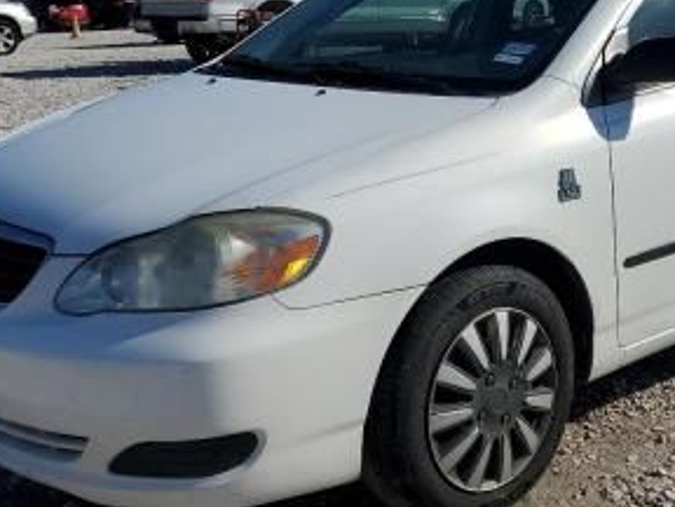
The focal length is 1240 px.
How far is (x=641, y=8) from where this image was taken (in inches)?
144

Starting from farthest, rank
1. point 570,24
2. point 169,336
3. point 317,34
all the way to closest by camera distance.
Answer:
point 317,34 > point 570,24 > point 169,336

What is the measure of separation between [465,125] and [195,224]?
77 cm

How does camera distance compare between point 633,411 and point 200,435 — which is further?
point 633,411

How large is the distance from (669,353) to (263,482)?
208cm

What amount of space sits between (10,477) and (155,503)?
94cm

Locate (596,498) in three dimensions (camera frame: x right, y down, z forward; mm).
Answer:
(729, 691, 3477)

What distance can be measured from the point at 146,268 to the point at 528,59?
4.25ft

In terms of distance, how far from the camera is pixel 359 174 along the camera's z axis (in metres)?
3.06

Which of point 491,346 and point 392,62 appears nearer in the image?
point 491,346

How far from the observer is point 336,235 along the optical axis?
2.98 meters

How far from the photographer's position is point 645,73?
342 centimetres

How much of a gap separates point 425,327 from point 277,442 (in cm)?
45

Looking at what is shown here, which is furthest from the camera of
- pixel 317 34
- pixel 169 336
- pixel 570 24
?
pixel 317 34

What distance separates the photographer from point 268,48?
4.43 m

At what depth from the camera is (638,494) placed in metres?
3.48

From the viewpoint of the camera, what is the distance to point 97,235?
120 inches

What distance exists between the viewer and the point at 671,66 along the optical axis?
3.39 metres

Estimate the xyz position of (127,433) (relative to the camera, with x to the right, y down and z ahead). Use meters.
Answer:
(-0.48, 0.41, 2.97)

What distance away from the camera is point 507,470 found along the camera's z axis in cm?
335

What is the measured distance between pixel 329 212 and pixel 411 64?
1.02 metres

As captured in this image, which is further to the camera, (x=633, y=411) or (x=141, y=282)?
(x=633, y=411)

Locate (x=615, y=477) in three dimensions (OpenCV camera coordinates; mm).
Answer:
(809, 655, 3592)
